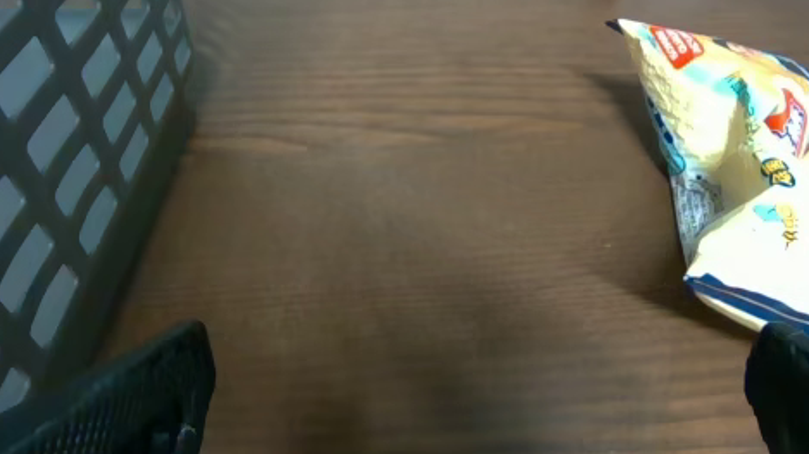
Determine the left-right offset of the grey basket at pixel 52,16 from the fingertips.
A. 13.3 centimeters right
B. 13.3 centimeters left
B
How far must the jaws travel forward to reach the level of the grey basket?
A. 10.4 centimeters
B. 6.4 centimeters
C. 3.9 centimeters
A
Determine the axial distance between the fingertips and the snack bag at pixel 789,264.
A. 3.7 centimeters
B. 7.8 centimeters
B
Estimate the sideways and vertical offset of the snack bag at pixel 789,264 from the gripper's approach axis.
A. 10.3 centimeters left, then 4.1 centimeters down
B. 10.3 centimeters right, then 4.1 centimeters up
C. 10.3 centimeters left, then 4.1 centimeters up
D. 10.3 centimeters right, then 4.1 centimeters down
D
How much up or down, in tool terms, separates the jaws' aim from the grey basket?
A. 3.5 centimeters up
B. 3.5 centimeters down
A
